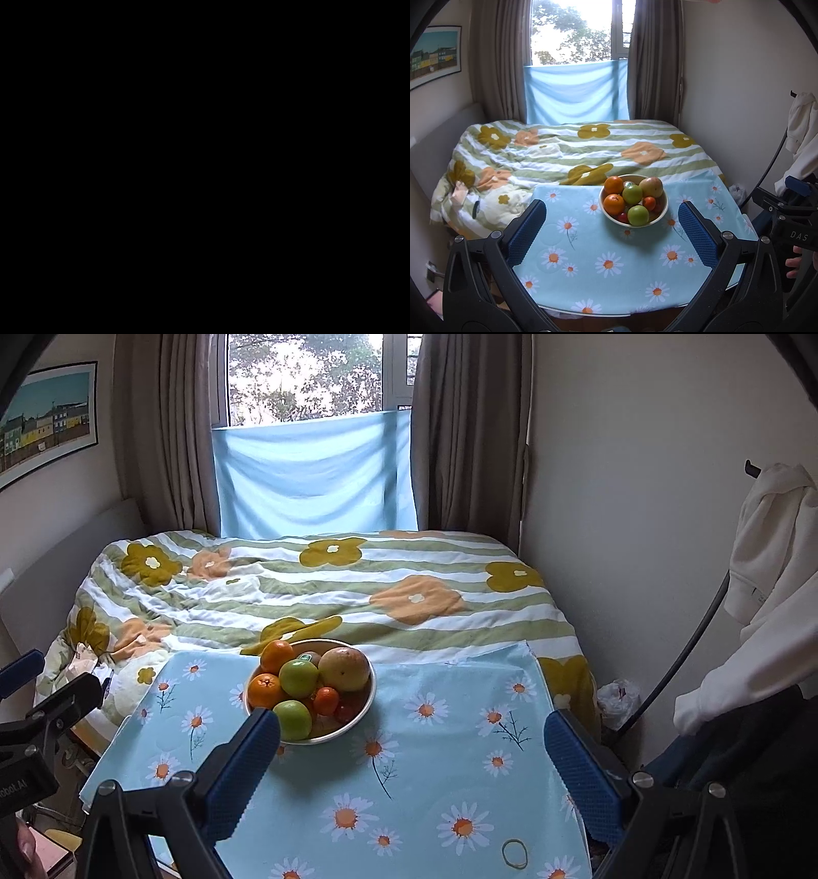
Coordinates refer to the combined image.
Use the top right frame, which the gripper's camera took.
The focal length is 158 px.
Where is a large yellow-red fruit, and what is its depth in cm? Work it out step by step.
Position in the image: (651, 187)
Endpoints: (649, 177), (653, 197)
Size in the image = sqrt((653 - 649)^2 + (197 - 177)^2) = 20 px
Physical size: about 5.6 cm
Depth = focal length * physical size / size in the image = 158 * 5.6 / 20 = 44.2 cm
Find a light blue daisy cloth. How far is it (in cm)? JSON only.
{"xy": [614, 255], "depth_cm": 31.6}
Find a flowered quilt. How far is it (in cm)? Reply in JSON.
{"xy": [573, 153], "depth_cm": 101.4}
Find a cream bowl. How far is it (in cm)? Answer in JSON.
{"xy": [652, 220], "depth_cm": 38.7}
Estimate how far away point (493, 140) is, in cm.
95.9
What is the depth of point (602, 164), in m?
0.919
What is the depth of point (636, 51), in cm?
121.6
